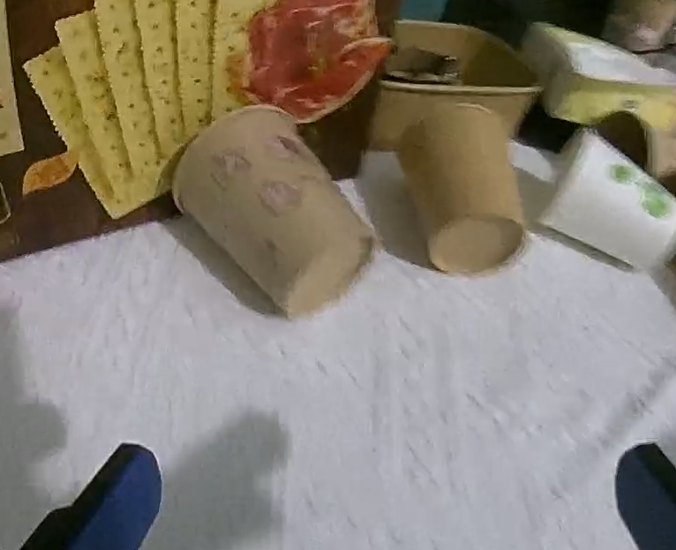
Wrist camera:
Prompt: Compute the depth of pixel column 559, row 291 in camera coordinates.
Response: around 30.6cm

Prompt: Looking at this photo, what's the depth of pixel column 549, row 115?
Response: around 39.4cm

Prompt: Which object, pixel column 213, row 463 or pixel column 150, row 282, has more distance to the camera?
Response: pixel column 150, row 282

Prompt: which is nearer, pixel column 461, row 546 or pixel column 339, row 422
Response: pixel column 461, row 546

Prompt: Using depth, how far is pixel column 461, row 546 from pixel column 549, row 115?
Response: around 33.2cm

Prompt: What is the distance between the camera and pixel column 467, row 179?
Response: around 27.6cm

